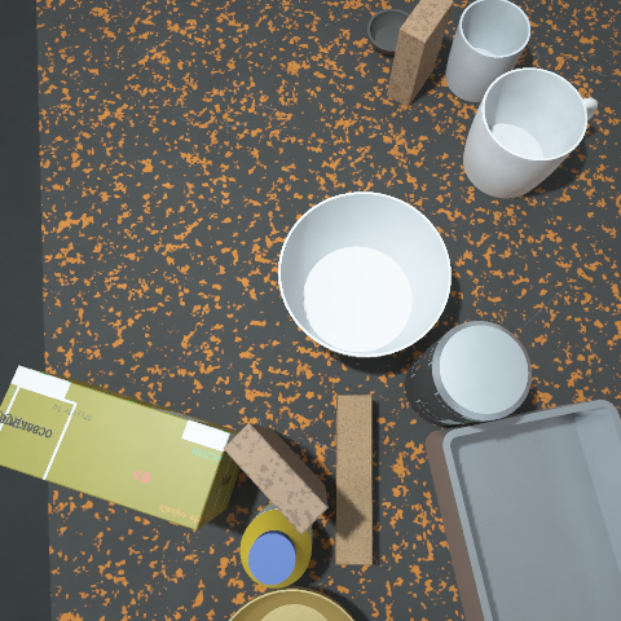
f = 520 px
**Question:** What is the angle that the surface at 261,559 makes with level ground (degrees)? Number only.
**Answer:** 0

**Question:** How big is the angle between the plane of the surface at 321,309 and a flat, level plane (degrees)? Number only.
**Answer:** 0

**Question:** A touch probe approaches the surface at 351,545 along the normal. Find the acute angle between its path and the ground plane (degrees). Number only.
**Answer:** 90

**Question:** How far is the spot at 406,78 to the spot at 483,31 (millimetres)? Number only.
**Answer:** 101

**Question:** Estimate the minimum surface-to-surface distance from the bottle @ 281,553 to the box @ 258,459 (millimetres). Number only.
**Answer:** 5

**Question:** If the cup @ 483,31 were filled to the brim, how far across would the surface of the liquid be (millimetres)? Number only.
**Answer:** 60

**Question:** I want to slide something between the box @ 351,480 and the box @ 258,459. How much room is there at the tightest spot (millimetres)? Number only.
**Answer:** 8

